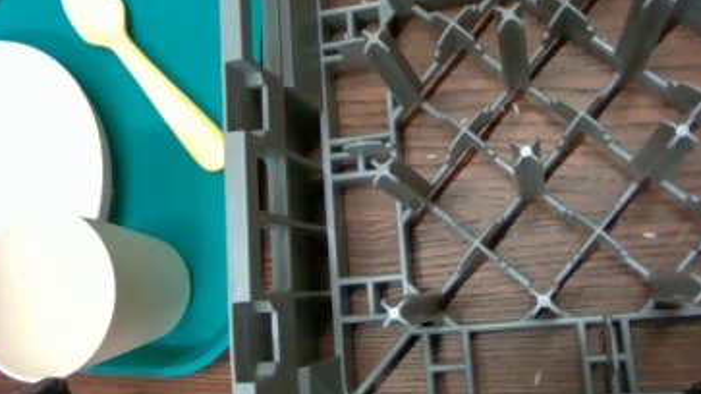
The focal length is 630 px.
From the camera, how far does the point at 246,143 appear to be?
0.804 feet

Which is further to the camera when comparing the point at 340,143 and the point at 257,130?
the point at 340,143

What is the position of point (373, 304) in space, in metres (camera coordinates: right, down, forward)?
(0.012, 0.053, 0.310)

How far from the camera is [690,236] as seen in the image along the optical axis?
0.281 m

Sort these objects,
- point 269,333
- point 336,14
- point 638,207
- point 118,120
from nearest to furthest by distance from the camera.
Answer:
point 269,333 < point 638,207 < point 336,14 < point 118,120

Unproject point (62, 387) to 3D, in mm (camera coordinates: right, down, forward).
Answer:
(-42, 28, 94)

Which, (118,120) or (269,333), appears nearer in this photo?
(269,333)

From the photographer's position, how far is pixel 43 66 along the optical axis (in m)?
0.379

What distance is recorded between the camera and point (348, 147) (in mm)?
320

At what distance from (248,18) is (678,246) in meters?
0.217

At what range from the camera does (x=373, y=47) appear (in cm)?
24.4

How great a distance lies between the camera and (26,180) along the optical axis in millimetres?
386

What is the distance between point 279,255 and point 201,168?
0.113m

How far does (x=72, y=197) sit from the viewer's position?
370mm

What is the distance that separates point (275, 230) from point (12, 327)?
0.420ft

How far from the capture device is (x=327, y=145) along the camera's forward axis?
0.325 metres

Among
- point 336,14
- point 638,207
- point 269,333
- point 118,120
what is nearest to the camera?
point 269,333

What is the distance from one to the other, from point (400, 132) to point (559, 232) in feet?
0.310

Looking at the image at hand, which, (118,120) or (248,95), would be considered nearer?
(248,95)

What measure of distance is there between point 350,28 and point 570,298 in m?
0.177

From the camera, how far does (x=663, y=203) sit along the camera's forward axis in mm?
286

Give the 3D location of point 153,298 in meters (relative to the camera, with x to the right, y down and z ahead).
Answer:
(-0.096, 0.049, 0.311)

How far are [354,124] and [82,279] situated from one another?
0.152m
